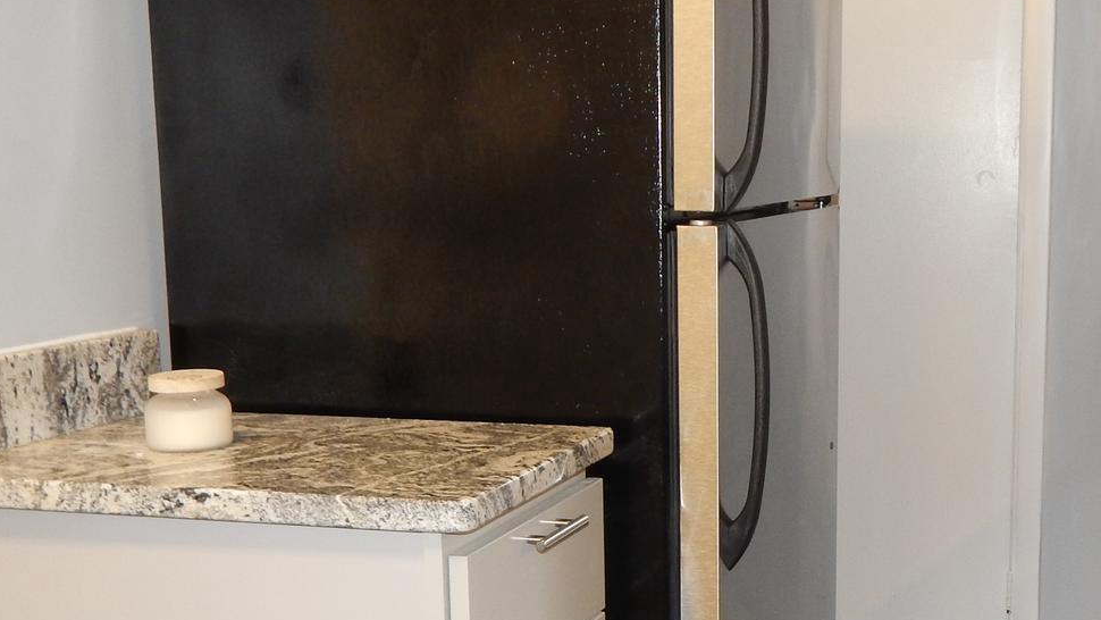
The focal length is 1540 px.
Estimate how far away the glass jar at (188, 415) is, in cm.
173.9
